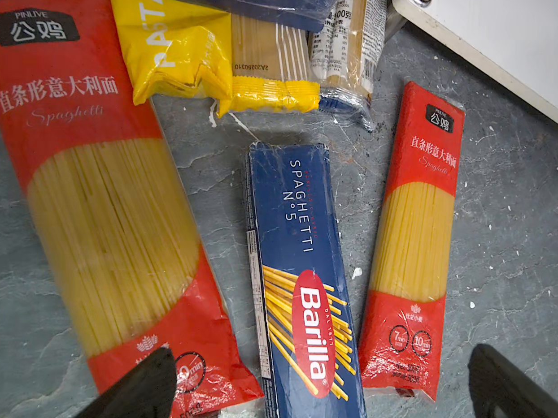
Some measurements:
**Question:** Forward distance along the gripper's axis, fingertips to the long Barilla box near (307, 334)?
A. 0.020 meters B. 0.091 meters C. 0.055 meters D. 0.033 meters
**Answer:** B.

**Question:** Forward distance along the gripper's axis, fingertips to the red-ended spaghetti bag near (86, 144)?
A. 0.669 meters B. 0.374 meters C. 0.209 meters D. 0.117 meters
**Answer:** D.

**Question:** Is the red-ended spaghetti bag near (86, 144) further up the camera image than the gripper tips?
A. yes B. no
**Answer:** A.

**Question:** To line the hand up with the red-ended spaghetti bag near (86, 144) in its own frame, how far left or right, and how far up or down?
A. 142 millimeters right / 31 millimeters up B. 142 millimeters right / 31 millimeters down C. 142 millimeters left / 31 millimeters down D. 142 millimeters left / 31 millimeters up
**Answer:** D.

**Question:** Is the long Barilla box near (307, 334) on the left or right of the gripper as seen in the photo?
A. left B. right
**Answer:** A.

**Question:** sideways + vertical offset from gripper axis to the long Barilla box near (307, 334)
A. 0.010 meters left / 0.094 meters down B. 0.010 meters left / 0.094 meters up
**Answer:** A.

